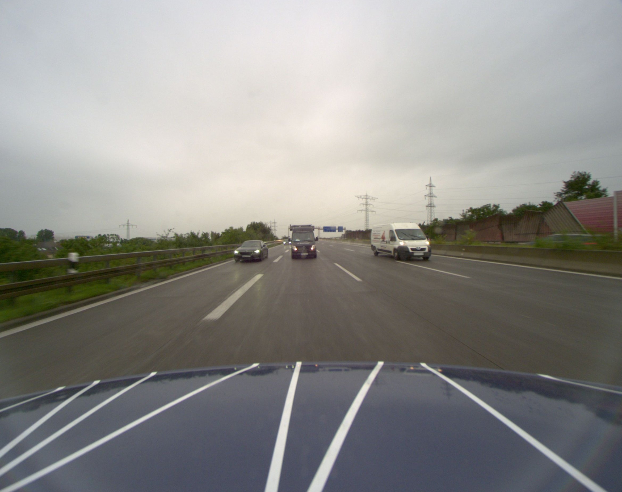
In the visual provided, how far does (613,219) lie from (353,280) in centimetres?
3411

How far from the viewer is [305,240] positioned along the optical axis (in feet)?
68.8

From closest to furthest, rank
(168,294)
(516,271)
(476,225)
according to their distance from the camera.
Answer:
(168,294), (516,271), (476,225)

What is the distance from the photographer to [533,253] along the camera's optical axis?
1164cm

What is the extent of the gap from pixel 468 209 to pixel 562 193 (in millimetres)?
18214

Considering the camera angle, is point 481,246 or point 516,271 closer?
point 516,271

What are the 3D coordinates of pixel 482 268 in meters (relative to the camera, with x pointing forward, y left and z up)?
(11.66, -7.86, -1.03)

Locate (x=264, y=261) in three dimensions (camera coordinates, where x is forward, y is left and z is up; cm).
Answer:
(1791, 356, -113)

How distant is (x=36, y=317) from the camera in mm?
5048

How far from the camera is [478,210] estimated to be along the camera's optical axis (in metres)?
54.7

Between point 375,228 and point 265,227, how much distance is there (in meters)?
54.4

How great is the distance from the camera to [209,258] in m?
15.8

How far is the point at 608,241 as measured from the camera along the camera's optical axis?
10.6 meters

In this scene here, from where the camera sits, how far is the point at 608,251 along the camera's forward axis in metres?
10.5

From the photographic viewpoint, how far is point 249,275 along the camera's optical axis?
11.0 meters

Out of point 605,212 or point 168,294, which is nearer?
point 168,294

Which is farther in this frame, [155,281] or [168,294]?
[155,281]

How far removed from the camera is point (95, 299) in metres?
6.48

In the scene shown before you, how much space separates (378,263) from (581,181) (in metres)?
41.3

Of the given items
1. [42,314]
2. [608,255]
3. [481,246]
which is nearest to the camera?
[42,314]

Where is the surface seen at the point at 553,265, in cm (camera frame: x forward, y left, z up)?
(1071, -1009, -83)

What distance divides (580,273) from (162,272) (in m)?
17.1

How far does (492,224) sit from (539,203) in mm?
42268
